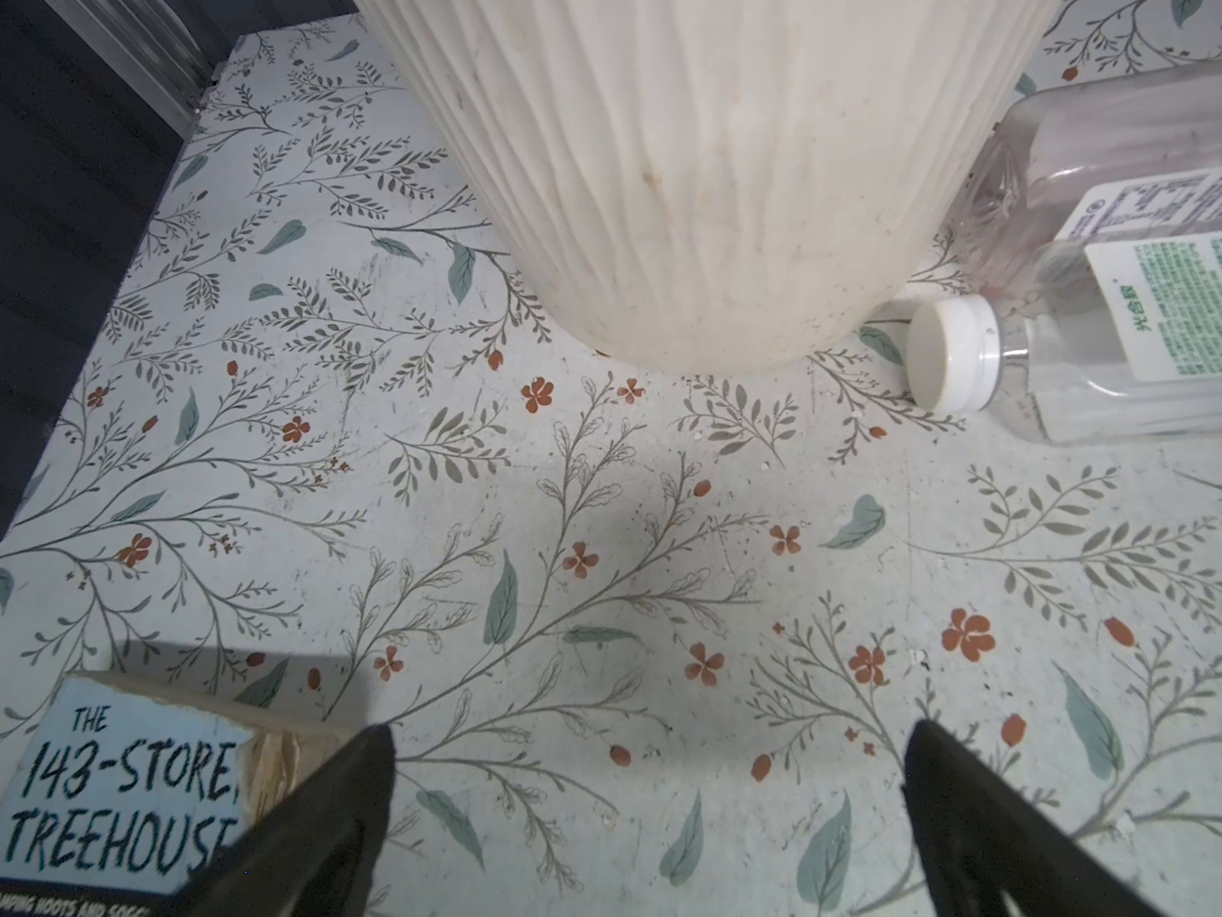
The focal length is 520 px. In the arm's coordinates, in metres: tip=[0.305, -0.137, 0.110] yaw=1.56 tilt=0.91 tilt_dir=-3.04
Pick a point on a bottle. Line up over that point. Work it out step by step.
Bottle: at (1168, 202)
Spot straight below the gripper: (685, 729)
Offset right in the picture ≈ 0.174 m
Offset up in the picture ≈ 0.153 m
Picture right, in the arm's axes = (cos(yaw), sin(yaw)) = (cos(1.56), sin(1.56)) = (0.011, 1.000)
Picture up, in the arm's axes = (-sin(yaw), cos(yaw)) = (-1.000, 0.011)
Move = offset right * picture right + offset up * picture up = 0.174 * (0.011, 1.000) + 0.153 * (-1.000, 0.011) = (-0.151, 0.176) m
Goal = tip + move = (0.305, -0.137) + (-0.151, 0.176) = (0.154, 0.039) m
Distance to move = sqrt((-0.151)^2 + 0.176^2) = 0.232 m
Already lined up (within 0.02 m)? 0.232 >= 0.02, so no
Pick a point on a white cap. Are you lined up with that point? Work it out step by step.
White cap: at (954, 348)
Spot straight below the gripper: (685, 729)
Offset right in the picture ≈ 0.100 m
Offset up in the picture ≈ 0.111 m
Picture right, in the arm's axes = (cos(yaw), sin(yaw)) = (cos(1.56), sin(1.56)) = (0.011, 1.000)
Picture up, in the arm's axes = (-sin(yaw), cos(yaw)) = (-1.000, 0.011)
Move = offset right * picture right + offset up * picture up = 0.100 * (0.011, 1.000) + 0.111 * (-1.000, 0.011) = (-0.110, 0.101) m
Goal = tip + move = (0.305, -0.137) + (-0.110, 0.101) = (0.195, -0.036) m
Distance to move = sqrt((-0.110)^2 + 0.101^2) = 0.149 m
Lined up (within 0.02 m)? 0.149 >= 0.02, so no
